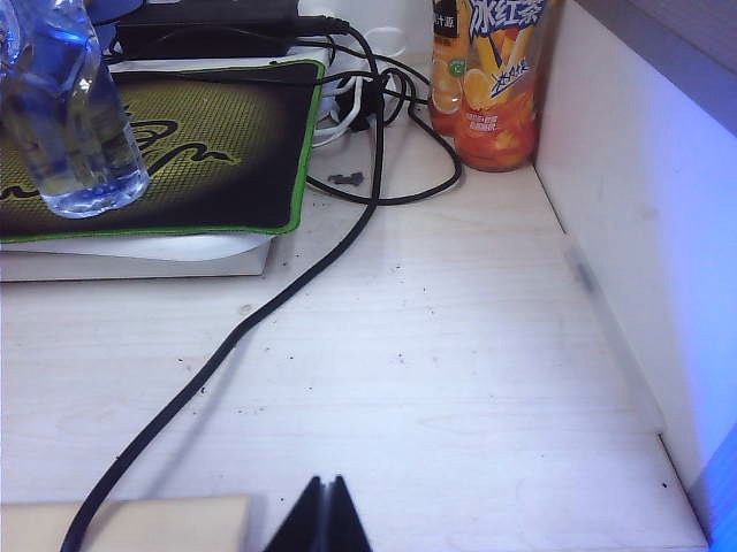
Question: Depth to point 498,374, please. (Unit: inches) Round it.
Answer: Point 498,374 sits about 11 inches away.

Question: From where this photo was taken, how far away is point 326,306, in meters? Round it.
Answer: It's about 0.32 meters away.

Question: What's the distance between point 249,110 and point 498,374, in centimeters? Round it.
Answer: 26 centimeters

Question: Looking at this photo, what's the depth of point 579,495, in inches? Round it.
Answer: It's about 9 inches away.

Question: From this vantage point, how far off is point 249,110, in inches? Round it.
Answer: Depth: 15 inches.

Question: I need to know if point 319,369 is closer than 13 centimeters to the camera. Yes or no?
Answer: No.

